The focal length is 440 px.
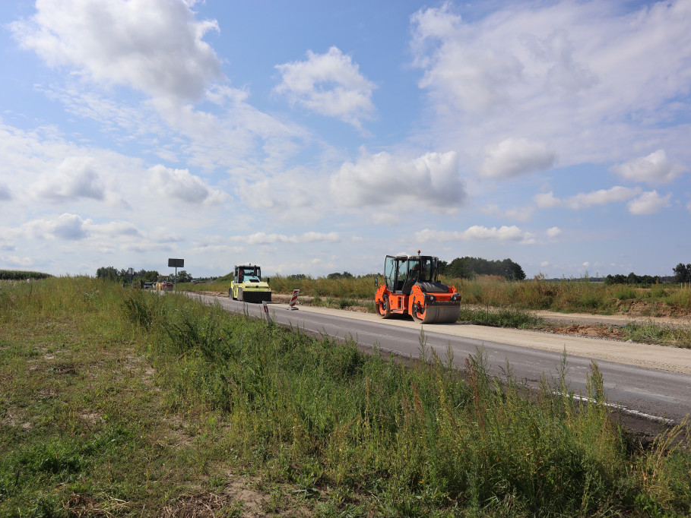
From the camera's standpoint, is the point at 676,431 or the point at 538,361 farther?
the point at 538,361

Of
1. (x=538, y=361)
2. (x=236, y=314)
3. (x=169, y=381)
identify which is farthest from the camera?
(x=236, y=314)

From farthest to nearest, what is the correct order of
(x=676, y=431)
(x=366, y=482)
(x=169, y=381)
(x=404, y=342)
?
(x=404, y=342) → (x=169, y=381) → (x=676, y=431) → (x=366, y=482)

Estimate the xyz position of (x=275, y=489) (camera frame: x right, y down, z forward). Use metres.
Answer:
(-0.61, 2.01, 3.85)

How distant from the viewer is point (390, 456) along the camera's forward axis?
4.24 metres

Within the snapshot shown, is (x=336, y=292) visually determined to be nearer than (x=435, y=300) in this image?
No

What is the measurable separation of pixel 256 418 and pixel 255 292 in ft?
80.9

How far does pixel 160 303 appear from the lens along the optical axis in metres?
13.3

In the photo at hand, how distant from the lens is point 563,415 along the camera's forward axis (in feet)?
16.8

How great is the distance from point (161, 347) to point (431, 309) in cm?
1048

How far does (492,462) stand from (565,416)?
1.65m

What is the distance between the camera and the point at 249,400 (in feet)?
20.0

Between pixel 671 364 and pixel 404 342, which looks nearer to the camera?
pixel 671 364

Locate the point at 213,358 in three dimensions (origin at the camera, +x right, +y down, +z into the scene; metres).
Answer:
(-2.34, 1.77, 7.85)

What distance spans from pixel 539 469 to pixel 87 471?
4.15 metres

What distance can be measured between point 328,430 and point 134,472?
196cm

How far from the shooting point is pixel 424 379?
18.3 feet

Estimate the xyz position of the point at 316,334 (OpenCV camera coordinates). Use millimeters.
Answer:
(-828, 2162, 12620)

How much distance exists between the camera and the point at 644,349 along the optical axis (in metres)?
11.7

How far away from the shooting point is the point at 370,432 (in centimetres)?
471

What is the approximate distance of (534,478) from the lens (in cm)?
387

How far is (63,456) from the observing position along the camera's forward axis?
14.2 ft

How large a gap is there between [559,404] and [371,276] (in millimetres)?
29900
